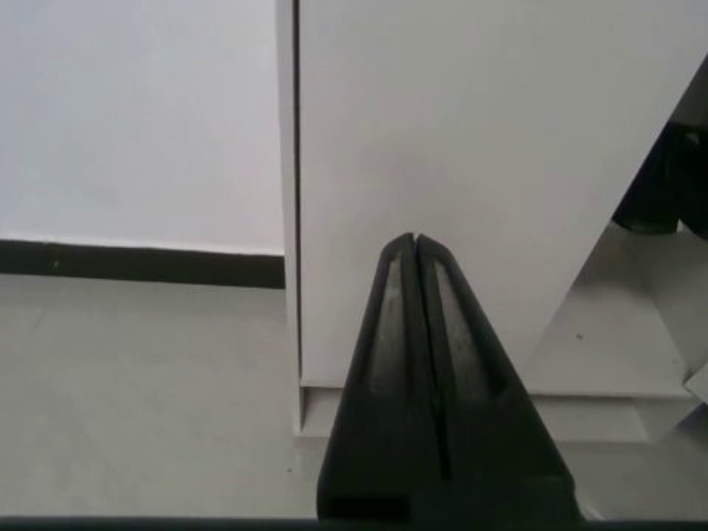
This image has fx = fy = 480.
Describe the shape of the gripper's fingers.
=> Long and tapered, narrowing toward the tips
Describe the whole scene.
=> A black gripper with its two fingers together reaches up from the bottom of the view in front of a white cabinet. To the left, a white wall with a dark baseboard meets a light grey floor. On the right, the cabinet's interior is visible, with dark objects inside it.
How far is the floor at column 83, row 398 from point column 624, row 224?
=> I get 67 centimeters.
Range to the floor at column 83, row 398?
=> It's roughly 64 centimeters from the lens.
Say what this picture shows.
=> A closed black gripper points toward a white cabinet panel, with a white wall and a pale floor to the left.
